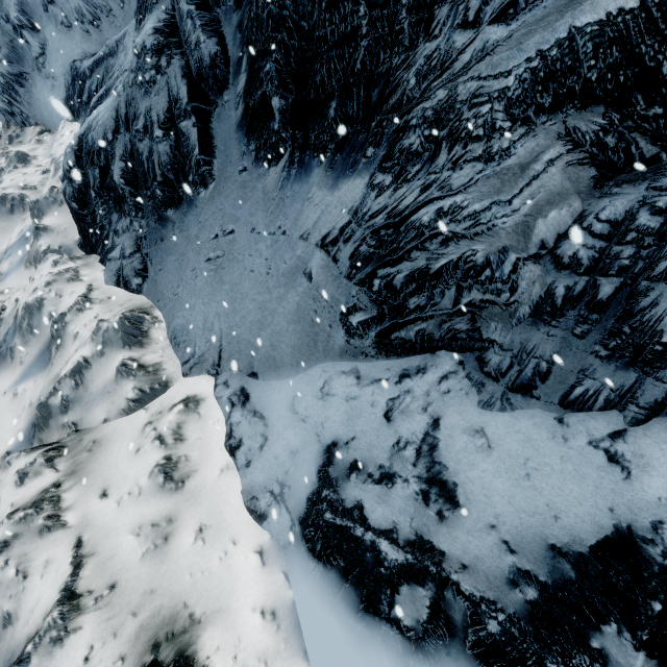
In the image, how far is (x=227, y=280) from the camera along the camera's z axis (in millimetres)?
5461

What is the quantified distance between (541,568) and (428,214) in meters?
3.25

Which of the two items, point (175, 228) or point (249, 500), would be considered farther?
point (175, 228)

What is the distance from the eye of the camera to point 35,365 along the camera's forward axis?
6.26 meters

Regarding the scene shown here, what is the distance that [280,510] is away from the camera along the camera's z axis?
3.84 meters

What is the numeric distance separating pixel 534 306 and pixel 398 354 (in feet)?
4.89

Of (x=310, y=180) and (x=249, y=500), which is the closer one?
(x=249, y=500)

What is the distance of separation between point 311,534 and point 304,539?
157mm

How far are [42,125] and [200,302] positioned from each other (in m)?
17.9

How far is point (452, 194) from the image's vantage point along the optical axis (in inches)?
135

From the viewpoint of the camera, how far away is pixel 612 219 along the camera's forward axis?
274 centimetres

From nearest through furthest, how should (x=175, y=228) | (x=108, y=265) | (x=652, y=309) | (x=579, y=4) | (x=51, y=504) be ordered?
(x=652, y=309)
(x=579, y=4)
(x=51, y=504)
(x=175, y=228)
(x=108, y=265)

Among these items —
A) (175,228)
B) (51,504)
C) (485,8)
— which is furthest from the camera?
(175,228)

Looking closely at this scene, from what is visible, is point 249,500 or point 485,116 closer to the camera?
point 485,116

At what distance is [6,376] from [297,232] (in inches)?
254

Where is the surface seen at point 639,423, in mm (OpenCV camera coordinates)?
(2479, 731, 2703)

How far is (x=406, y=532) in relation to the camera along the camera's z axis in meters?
2.95

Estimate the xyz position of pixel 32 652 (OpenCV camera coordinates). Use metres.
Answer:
(-2.82, 3.00, 3.13)

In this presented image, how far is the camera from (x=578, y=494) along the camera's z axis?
2.71m

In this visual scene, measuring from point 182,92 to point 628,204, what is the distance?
7.53 meters

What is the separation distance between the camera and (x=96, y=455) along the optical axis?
464 centimetres

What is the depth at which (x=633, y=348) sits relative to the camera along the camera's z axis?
2.71 m

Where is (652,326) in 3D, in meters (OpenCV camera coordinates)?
(2.49, -0.05, 2.60)
